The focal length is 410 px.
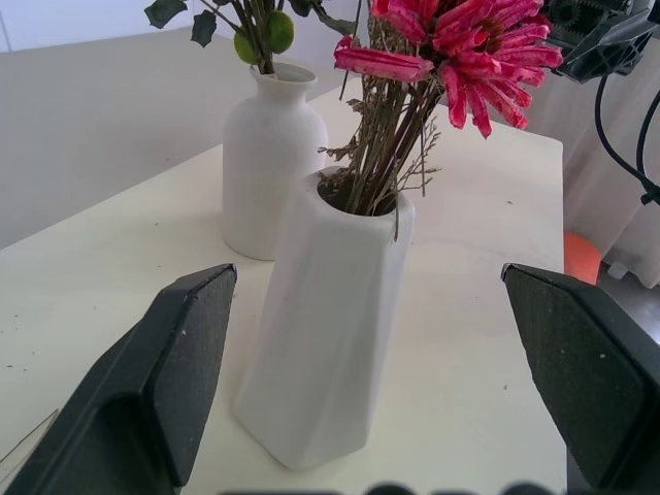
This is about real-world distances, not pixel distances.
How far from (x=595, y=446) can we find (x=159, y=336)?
7.5 centimetres

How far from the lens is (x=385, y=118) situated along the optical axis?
0.138 m

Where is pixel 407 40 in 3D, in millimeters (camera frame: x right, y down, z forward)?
(20, -54, 103)

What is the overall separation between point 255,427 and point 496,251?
293 mm

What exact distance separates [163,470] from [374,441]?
18.1cm

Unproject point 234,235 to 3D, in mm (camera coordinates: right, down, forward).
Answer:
(-73, -11, 317)

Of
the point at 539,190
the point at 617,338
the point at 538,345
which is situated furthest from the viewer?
the point at 539,190

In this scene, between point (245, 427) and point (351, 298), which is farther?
point (245, 427)

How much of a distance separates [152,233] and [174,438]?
0.302 m

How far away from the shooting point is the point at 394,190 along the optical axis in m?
0.154

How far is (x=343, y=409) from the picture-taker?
0.189 meters

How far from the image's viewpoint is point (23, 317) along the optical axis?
0.824ft

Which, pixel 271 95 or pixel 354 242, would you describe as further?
pixel 271 95

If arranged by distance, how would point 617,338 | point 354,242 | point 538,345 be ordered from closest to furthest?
point 617,338
point 538,345
point 354,242

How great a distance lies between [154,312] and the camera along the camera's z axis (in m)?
0.071

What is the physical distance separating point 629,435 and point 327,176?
0.124m

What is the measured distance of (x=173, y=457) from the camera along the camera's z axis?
0.065 m

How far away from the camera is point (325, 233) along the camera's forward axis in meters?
0.143

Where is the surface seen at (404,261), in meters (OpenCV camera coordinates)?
(0.030, 0.005, 0.162)

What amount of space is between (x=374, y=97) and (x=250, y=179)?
166mm

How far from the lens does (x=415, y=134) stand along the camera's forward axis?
0.141m

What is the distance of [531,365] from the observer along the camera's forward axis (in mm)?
89

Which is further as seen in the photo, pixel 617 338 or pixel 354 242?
pixel 354 242
